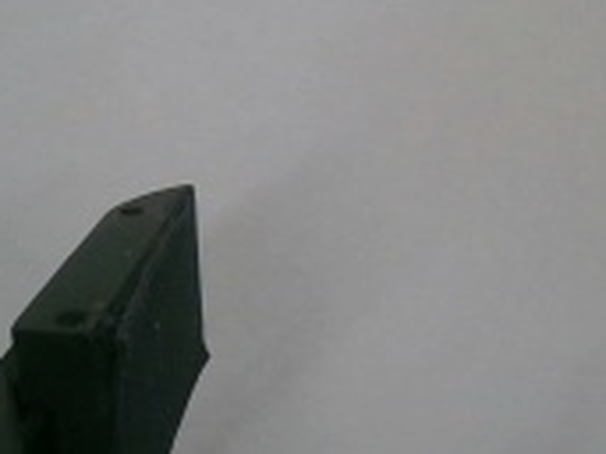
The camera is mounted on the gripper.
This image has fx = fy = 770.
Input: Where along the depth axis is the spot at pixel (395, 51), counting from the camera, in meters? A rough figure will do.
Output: about 0.21 meters
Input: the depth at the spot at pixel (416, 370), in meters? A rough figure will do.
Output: about 0.17 meters
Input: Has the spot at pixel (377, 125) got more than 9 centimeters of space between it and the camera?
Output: yes
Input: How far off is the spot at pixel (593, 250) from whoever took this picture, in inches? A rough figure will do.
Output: about 8 inches
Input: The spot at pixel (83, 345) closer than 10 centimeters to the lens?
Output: yes
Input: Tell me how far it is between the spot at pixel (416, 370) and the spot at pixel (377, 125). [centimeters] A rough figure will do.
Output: about 7 centimeters
